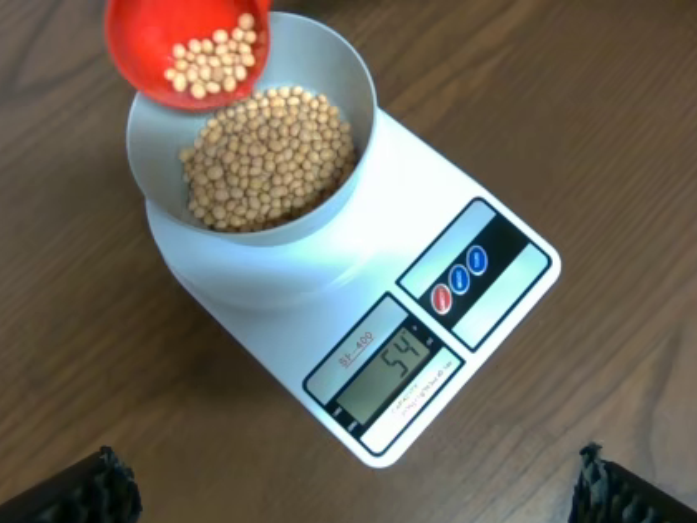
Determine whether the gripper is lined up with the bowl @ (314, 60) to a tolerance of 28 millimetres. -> No
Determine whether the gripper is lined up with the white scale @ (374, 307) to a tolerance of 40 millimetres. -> No
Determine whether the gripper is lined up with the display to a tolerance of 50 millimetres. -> No
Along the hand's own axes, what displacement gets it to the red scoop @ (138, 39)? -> Left: 91 millimetres, up: 71 millimetres, forward: 176 millimetres
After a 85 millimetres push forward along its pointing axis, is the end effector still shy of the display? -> Yes
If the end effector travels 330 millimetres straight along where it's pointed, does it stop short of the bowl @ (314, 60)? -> No
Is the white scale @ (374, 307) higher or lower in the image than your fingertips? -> Higher
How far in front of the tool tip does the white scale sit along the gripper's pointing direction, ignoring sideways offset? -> 184 millimetres
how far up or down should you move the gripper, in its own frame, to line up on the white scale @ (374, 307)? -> Down: 58 millimetres
